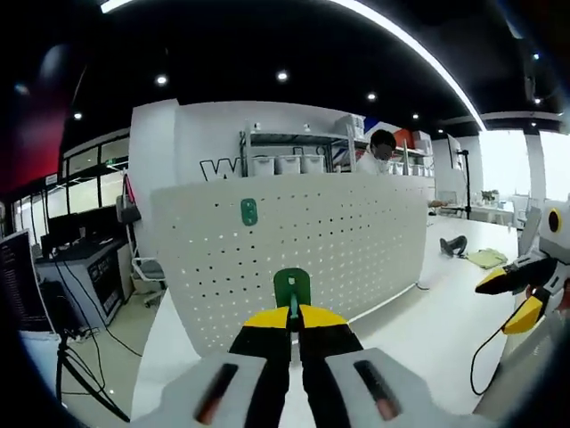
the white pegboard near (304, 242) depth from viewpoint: 13.7 in
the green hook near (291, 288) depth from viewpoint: 4.8 in
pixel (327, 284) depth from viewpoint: 15.0 in
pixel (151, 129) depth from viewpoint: 71.4 in
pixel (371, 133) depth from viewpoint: 134.7 in
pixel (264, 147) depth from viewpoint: 107.4 in
